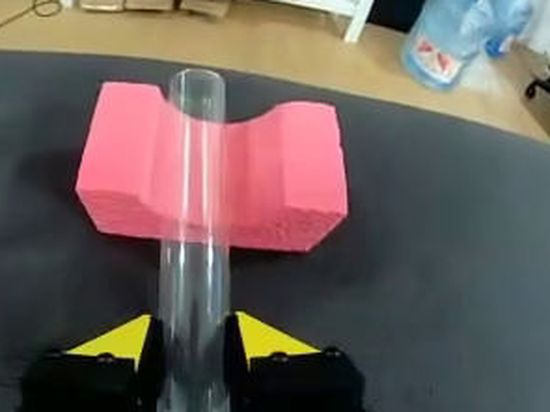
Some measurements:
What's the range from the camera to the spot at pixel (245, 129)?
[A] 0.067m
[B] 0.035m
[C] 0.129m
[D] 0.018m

C

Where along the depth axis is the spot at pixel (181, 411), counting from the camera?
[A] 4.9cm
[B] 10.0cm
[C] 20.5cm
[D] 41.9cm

B

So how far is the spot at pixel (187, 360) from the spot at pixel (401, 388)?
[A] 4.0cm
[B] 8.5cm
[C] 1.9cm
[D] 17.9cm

B

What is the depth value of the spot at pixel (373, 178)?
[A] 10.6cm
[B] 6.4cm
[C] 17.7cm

C

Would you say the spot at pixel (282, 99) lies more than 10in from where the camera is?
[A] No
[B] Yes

A

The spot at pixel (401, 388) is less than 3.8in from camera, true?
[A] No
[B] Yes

A

